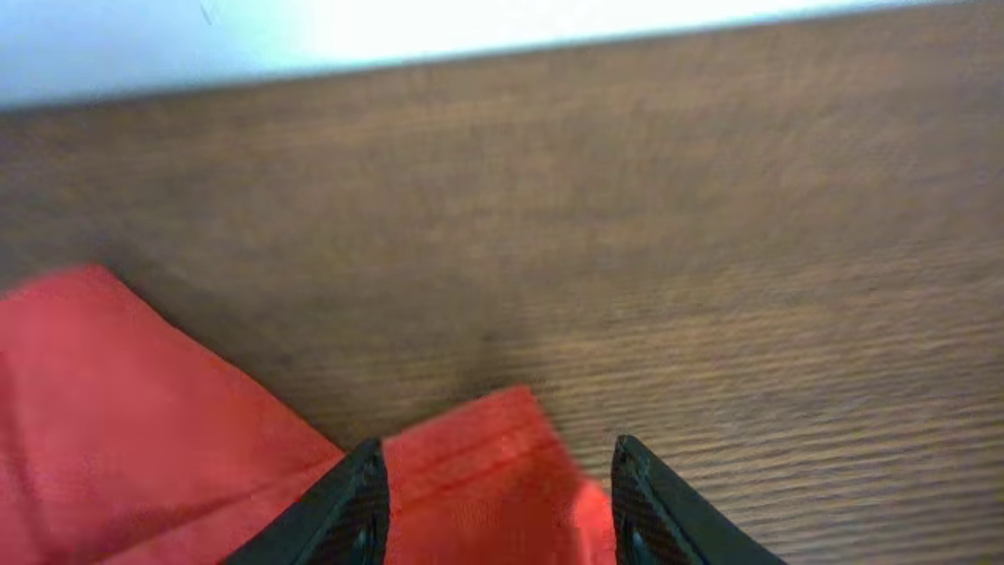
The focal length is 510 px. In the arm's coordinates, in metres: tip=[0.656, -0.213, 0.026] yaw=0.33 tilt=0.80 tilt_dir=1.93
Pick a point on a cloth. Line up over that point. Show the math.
Cloth: pixel (159, 454)
Spot straight below the gripper: (501, 463)
Error right in the picture ≈ -0.074 m
Error up in the picture ≈ 0.001 m
Picture right, in the arm's axes = (cos(yaw), sin(yaw)) = (cos(0.33), sin(0.33)) = (0.946, 0.324)
Picture up, in the arm's axes = (-sin(yaw), cos(yaw)) = (-0.324, 0.946)
Move = error right × picture right + error up × picture up = -0.074 × (0.946, 0.324) + 0.001 × (-0.324, 0.946) = (-0.070, -0.023) m
Goal = tip + move = (0.656, -0.213) + (-0.070, -0.023) = (0.586, -0.236) m
Length of the move = √((-0.070)² + (-0.023)²) = 0.074 m
Lined up before moving (within 0.02 m)? 0.074 ≥ 0.02, so no
